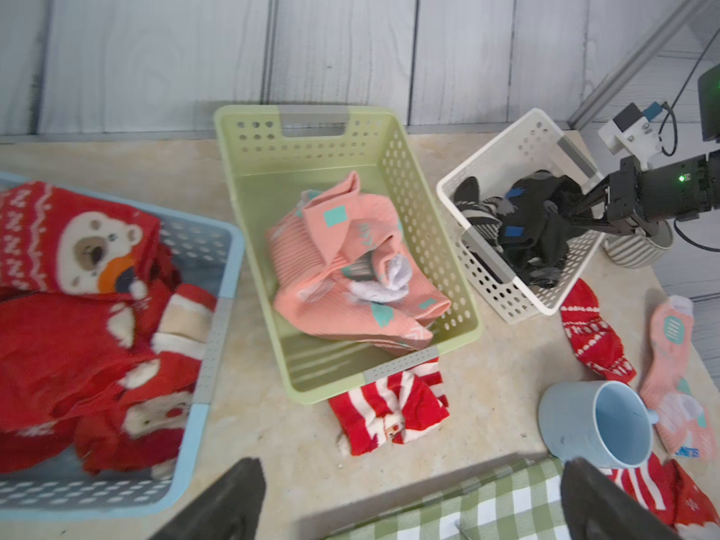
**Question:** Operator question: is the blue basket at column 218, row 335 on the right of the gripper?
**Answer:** no

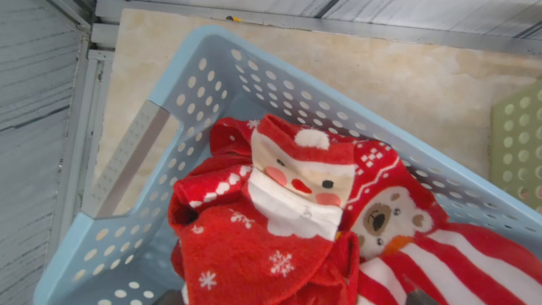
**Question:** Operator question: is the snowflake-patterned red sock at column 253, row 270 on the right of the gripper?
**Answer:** no

